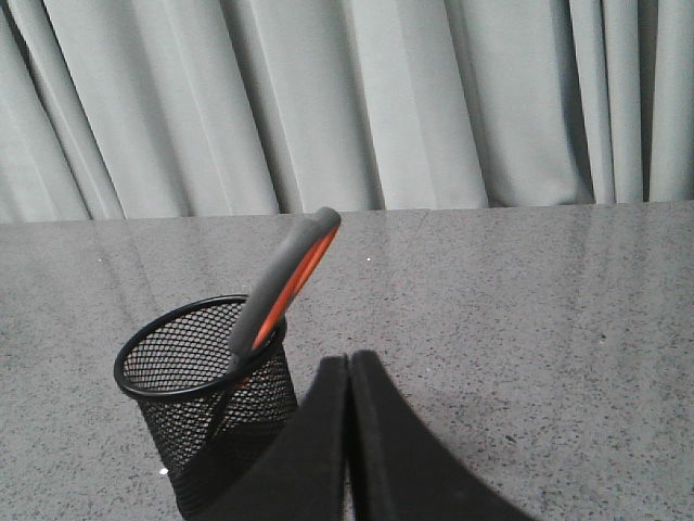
> how big is the scissors at (x=284, y=284) lengthwise
I need it in meters. Answer in a sentence.
It's about 0.071 meters long.
> Please identify which of the scissors at (x=284, y=284) and the bucket at (x=207, y=403) is nearest the camera. Answer in a sentence.
The scissors is nearer.
